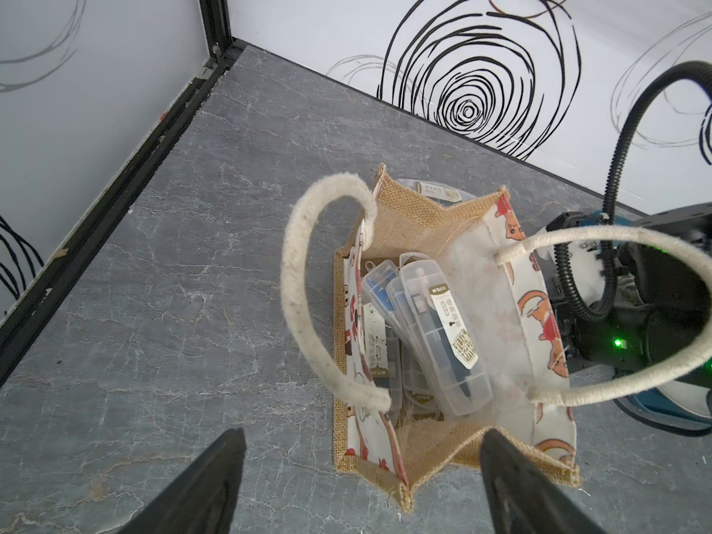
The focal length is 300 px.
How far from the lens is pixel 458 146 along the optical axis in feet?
1.670

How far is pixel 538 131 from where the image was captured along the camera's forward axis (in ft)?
1.723

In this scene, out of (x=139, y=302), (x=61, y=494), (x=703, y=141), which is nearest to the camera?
(x=61, y=494)

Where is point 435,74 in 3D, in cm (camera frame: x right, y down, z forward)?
(13.3, -29.9, 49.4)

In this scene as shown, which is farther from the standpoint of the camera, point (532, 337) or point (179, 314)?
point (179, 314)

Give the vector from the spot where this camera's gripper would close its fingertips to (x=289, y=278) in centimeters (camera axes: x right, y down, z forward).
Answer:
(-2.7, -4.7, 2.0)

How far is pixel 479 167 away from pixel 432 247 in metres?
0.264

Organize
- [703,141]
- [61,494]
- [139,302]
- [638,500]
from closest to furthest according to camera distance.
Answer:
[61,494] < [139,302] < [638,500] < [703,141]

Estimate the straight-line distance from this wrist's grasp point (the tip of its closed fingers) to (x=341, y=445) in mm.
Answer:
223

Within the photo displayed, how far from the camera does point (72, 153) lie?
0.331m

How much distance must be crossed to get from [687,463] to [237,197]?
649 millimetres

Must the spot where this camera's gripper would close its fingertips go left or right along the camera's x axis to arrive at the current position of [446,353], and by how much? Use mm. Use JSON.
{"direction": "right", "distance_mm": 76}

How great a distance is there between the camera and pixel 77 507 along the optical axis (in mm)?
232

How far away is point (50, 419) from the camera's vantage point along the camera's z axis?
249 millimetres

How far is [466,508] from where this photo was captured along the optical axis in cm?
29.2

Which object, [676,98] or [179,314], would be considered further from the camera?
[676,98]

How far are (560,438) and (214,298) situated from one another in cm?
32.2

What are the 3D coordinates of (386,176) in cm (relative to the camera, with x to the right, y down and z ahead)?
(2.5, -6.8, 24.1)

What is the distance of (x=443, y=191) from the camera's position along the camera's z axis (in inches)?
16.93

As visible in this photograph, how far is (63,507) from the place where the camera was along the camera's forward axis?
0.231 meters

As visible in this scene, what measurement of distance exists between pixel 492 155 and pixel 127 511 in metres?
0.623

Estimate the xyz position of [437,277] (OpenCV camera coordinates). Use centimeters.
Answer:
(7.7, 1.0, 28.1)

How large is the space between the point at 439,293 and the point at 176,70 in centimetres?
48.3

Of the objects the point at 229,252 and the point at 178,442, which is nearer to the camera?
the point at 178,442

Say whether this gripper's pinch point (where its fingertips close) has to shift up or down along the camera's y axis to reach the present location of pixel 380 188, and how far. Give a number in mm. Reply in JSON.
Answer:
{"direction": "up", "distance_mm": 111}

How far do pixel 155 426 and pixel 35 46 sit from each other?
0.329m

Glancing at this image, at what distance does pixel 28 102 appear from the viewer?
27.7 centimetres
